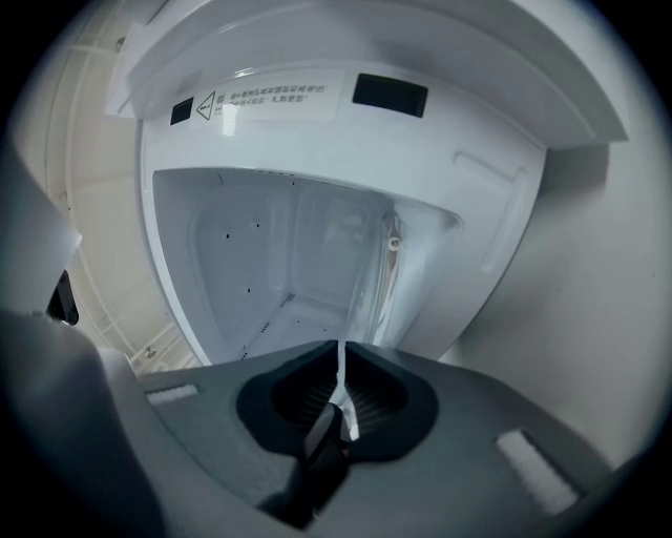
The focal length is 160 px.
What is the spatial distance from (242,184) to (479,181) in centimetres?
21.7

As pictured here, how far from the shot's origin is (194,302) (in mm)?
124

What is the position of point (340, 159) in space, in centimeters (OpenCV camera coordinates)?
(0.0, -3.3, 4.4)

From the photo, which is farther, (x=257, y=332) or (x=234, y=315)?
(x=257, y=332)

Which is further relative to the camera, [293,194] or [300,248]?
[300,248]

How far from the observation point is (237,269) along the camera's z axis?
8.01 inches

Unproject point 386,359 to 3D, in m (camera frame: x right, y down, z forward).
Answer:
(0.024, 0.050, 0.076)

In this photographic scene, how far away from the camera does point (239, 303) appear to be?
218mm

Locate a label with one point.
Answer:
(269, 102)

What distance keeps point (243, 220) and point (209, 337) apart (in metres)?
0.156

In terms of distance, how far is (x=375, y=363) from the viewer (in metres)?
0.073

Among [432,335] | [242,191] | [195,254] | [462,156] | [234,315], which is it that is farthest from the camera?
[234,315]

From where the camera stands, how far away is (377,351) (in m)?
0.087

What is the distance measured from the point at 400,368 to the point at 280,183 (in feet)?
0.961

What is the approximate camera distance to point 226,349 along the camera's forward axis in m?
0.181

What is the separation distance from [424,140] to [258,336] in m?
0.336

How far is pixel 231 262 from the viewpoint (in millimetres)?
186

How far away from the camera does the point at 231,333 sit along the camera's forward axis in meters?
0.195
